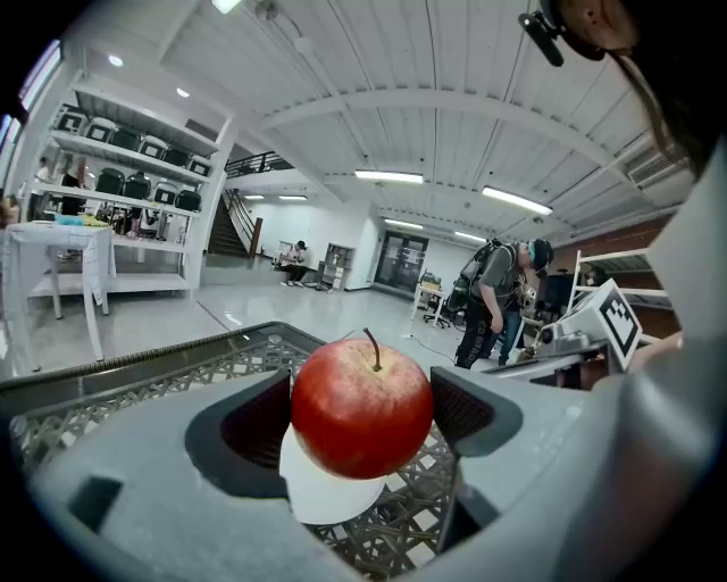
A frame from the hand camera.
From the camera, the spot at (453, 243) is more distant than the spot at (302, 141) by 7.7 feet.
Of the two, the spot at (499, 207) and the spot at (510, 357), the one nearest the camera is the spot at (510, 357).
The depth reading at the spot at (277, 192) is 16.3 feet.
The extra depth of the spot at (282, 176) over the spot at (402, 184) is 2.9 feet.
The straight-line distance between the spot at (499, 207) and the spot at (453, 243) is 6.5 feet.
